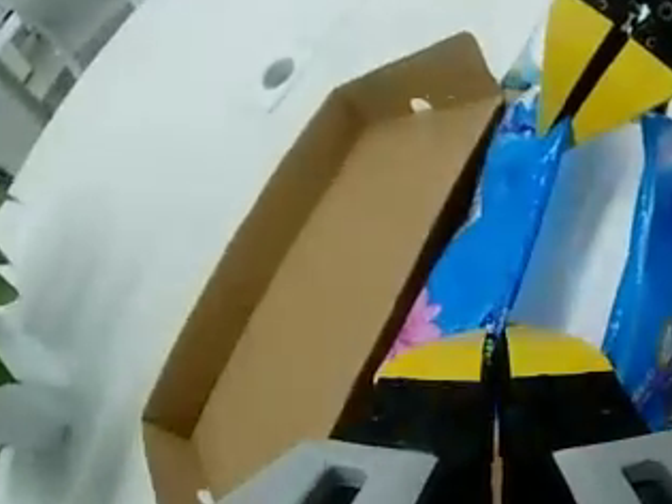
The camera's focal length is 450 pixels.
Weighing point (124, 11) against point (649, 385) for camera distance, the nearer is point (649, 385).
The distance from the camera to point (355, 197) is 30.0 centimetres.
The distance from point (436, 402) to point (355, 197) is 22.9 centimetres.
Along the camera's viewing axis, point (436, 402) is 8.1 centimetres out.
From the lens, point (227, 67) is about 50.6 centimetres away.
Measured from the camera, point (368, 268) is 24.1 centimetres away.
